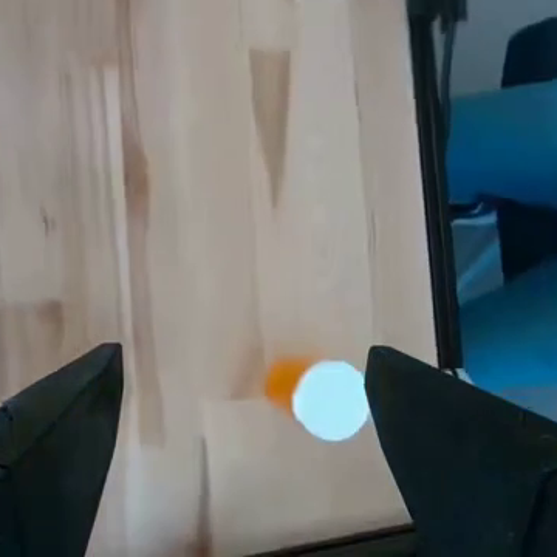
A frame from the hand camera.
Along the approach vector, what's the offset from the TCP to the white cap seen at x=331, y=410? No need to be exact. 16 cm
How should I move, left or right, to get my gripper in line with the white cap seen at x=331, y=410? right
